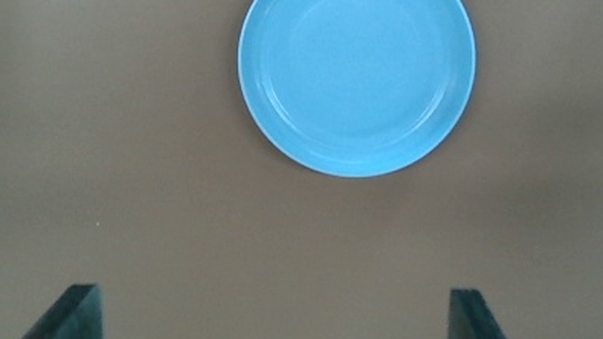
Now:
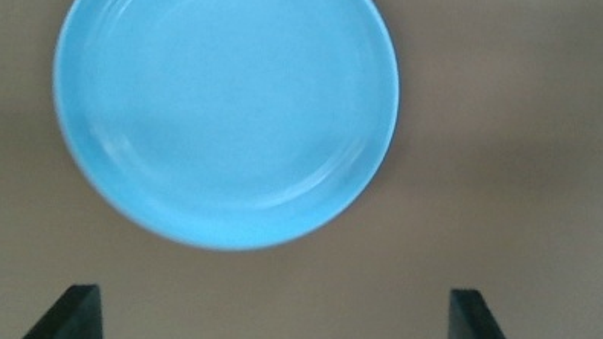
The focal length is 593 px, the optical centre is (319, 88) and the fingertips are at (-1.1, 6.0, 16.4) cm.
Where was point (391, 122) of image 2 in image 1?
[470, 77]
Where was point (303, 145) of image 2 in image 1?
[407, 100]
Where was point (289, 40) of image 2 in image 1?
[395, 24]
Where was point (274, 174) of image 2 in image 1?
[388, 122]
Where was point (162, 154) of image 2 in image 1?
[309, 111]
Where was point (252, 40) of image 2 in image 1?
[369, 25]
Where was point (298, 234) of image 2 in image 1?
[406, 164]
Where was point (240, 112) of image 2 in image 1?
[362, 77]
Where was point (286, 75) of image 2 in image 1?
[394, 49]
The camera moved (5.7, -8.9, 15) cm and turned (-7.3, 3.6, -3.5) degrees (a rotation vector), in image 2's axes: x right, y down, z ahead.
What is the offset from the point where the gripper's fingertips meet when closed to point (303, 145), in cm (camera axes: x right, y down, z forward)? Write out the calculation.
Match in image 1: (407, 100)
Lens distortion: small
With the camera's turn undone = (407, 100) rotated by (7.3, -3.6, 3.5) degrees = (371, 29)
Parallax in y = 29 - 145 = -116 px
Pixels from centre = 29 - 88 = -59 px
Depth = (focal length * move down - pixels from centre * move ahead) / parallax = (593 * (-8.9) - (-59) * 15) / (-116) = (-5277.7 - (-885)) / (-116) = -4392.7 / (-116) = 37.9 cm
Right of the camera = (x - centre x) * depth / focal length = (303 - 319) * 37.9 / 593 = -1.0 cm
Down from the camera = (y - centre y) * depth / focal length = (145 - 88) * 37.9 / 593 = 3.6 cm
Offset = (right, down, depth) - fingertips = (-1.0, 3.6, 37.9) - (-1.1, 6.0, 16.4) = (0.1, -2.4, 21.5) cm
Between the fingers? no
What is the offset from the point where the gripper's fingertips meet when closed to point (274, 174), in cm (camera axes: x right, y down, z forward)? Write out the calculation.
Match in image 1: (388, 122)
Lens distortion: small
With the camera's turn undone = (388, 122) rotated by (7.3, -3.6, 3.5) degrees = (351, 49)
Parallax in y = 49 - 174 = -125 px
Pixels from centre = 49 - 88 = -39 px
Depth = (focal length * move down - pixels from centre * move ahead) / parallax = (593 * (-8.9) - (-39) * 15) / (-125) = (-5277.7 - (-585)) / (-125) = -4692.7 / (-125) = 37.5 cm
Right of the camera = (x - centre x) * depth / focal length = (274 - 319) * 37.5 / 593 = -2.8 cm
Down from the camera = (y - centre y) * depth / focal length = (174 - 88) * 37.5 / 593 = 5.4 cm
Offset = (right, down, depth) - fingertips = (-2.8, 5.4, 37.5) - (-1.1, 6.0, 16.4) = (-1.7, -0.6, 21.1) cm
Between the fingers? no
